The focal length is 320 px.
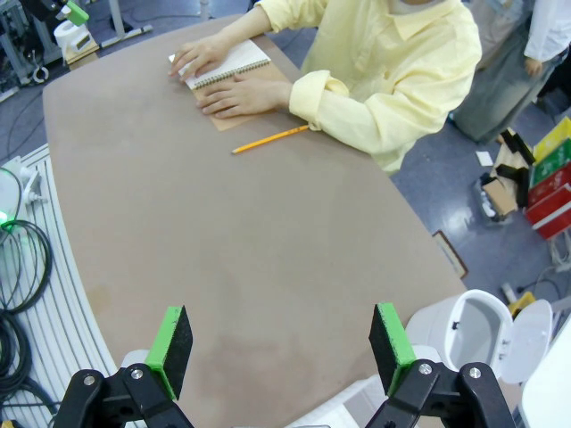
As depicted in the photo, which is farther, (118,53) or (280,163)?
(118,53)

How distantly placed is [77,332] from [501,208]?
2.054 metres

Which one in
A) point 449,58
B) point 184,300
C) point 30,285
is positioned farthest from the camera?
point 30,285

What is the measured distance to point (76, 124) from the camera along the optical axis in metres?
0.577

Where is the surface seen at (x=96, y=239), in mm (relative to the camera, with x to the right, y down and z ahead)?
(-326, 29, 491)

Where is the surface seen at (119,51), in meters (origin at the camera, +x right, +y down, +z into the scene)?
(-0.433, -0.446, 0.682)

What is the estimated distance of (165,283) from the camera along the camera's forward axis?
0.482 m

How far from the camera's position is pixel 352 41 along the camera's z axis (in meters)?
0.653

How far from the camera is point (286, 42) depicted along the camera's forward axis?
2.043 m

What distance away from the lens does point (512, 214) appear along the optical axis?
1.803 m

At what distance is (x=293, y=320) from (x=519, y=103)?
1.932m

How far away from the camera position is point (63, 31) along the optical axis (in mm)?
1285

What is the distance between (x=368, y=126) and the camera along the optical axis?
58.3cm

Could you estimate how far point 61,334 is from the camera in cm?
52.9

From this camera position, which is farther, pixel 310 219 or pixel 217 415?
pixel 310 219

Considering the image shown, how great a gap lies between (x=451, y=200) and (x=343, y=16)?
1.457m

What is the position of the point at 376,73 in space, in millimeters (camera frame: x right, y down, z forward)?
(199, -331, 650)

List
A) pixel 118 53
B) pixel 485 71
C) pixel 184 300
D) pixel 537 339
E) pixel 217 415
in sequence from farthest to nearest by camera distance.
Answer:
1. pixel 485 71
2. pixel 118 53
3. pixel 184 300
4. pixel 217 415
5. pixel 537 339

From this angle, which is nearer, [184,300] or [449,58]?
[184,300]

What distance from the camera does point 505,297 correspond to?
155.7 cm

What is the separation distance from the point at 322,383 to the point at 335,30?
0.740 m

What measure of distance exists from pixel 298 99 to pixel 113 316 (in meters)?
0.502

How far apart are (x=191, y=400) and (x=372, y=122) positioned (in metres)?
0.569
